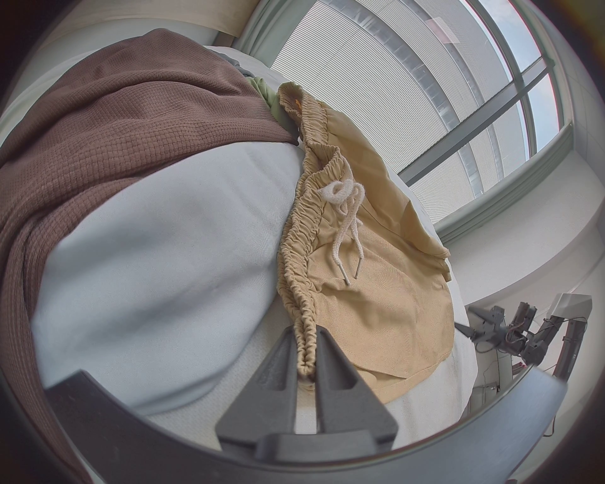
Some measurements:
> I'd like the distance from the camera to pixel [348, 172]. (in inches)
5.2in
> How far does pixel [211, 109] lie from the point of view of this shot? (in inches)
3.6in
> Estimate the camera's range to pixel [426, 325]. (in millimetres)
212mm
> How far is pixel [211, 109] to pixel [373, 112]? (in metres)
1.264m
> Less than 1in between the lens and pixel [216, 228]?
No
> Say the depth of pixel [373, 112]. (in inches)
34.9in
